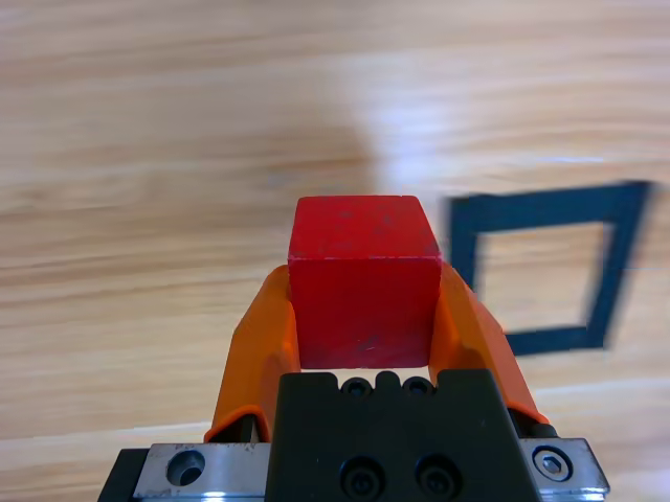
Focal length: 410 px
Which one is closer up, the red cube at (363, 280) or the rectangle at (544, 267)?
the red cube
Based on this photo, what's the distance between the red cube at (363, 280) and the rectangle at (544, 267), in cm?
14.2 centimetres
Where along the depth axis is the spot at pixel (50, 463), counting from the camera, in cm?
25.7 centimetres
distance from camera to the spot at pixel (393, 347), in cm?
12.4 centimetres
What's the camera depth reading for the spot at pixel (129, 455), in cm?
7.7 centimetres
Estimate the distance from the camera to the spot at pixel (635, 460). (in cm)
28.8 centimetres
